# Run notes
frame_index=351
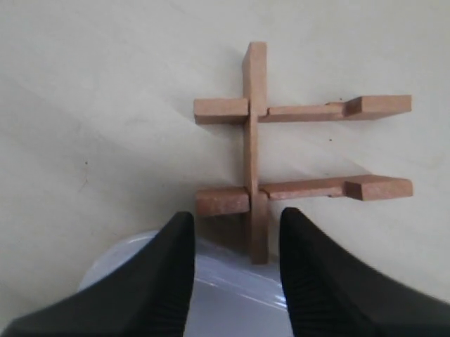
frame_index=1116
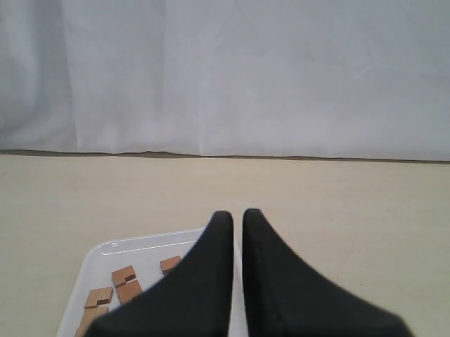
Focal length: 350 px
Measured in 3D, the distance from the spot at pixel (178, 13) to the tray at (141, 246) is 0.400 m.
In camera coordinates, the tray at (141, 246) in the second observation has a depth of 0.469 m.
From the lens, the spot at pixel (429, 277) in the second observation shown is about 0.390 m away.
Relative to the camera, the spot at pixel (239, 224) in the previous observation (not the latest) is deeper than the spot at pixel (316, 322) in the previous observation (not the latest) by 0.060 m.
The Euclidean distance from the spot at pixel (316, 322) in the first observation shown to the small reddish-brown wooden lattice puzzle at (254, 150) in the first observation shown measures 0.057 m.
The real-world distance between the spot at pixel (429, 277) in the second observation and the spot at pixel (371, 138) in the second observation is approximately 0.308 m.
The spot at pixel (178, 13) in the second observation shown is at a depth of 0.612 m.
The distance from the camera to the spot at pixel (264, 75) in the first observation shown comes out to 0.119 m.
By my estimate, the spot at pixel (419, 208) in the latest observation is 0.512 m from the camera.
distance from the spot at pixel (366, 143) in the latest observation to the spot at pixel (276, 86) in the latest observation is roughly 0.197 m
